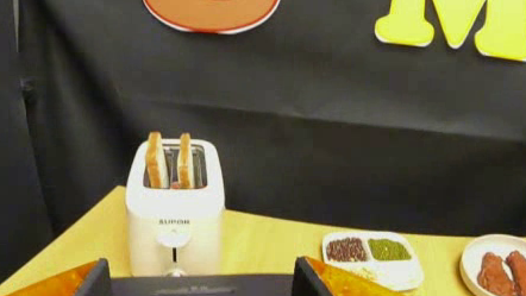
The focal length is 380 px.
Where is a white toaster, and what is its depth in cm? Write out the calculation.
Location: (173, 214)
Edges: (126, 209), (224, 206)
Span in pixels = √((224 - 126)² + (209 - 206)²) = 98 px
Real span ≈ 11.8 cm
Distance = focal length × real span / span in pixels = 380 × 11.8 / 98 = 45.8 cm
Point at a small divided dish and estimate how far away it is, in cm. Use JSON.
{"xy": [394, 274], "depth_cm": 48.6}
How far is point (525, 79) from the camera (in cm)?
57.9
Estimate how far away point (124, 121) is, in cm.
76.7
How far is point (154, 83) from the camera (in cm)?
74.3
